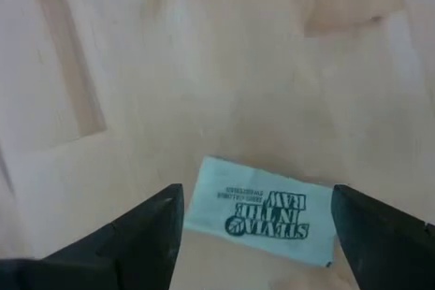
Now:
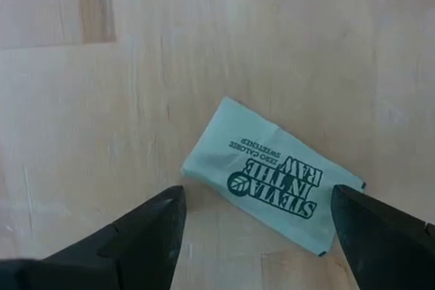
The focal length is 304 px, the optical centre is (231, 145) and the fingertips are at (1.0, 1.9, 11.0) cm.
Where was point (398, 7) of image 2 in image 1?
[330, 47]
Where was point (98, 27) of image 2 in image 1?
[91, 121]
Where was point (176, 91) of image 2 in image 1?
[163, 160]
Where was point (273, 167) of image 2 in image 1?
[260, 204]
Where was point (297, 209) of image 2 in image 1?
[292, 233]
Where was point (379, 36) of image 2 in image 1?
[321, 75]
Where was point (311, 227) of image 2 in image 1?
[309, 245]
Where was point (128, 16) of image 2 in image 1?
[113, 108]
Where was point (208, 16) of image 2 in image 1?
[176, 93]
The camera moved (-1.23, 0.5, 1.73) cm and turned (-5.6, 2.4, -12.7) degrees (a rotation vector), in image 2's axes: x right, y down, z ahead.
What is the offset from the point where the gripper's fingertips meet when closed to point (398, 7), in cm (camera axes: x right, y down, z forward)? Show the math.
Match in image 1: (330, 47)
Lens distortion: small
With the camera's turn undone = (330, 47) rotated by (5.6, -2.4, 12.7) degrees = (342, 39)
Disparity in x = 342 - 398 = -56 px
Pixels from centre = 342 - 231 = 111 px
Depth = (focal length * move right - pixels from centre * move ahead) / disparity = (304 * (-1.23) - 111 * 1.73) / (-56) = (-373.92 - 192.03) / (-56) = -565.95 / (-56) = 10.1 cm
Right of the camera = (x - centre x) * depth / focal length = (398 - 231) * 10.1 / 304 = 5.5 cm
Down from the camera = (y - centre y) * depth / focal length = (7 - 145) * 10.1 / 304 = -4.6 cm
Offset = (right, down, depth) - fingertips = (5.5, -4.6, 10.1) - (1.0, 1.9, 11.0) = (4.5, -6.5, -0.9) cm
Between the fingers? no
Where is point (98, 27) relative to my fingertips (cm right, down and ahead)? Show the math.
Match in image 1: (91, 121)
Lens distortion: small
With the camera's turn undone = (91, 121) rotated by (5.6, -2.4, 12.7) degrees = (85, 57)
Disparity in y = 57 - 27 = 30 px
Pixels from centre = 57 - 145 = -88 px
Depth = (focal length * move down - pixels from centre * move ahead) / disparity = (304 * 0.5 - (-88) * 1.73) / 30 = (152 - (-152.24)) / 30 = 304.24 / 30 = 10.1 cm
Right of the camera = (x - centre x) * depth / focal length = (98 - 231) * 10.1 / 304 = -4.4 cm
Down from the camera = (y - centre y) * depth / focal length = (27 - 145) * 10.1 / 304 = -3.9 cm
Offset = (right, down, depth) - fingertips = (-4.4, -3.9, 10.1) - (1.0, 1.9, 11.0) = (-5.4, -5.8, -0.9) cm
Between the fingers? no
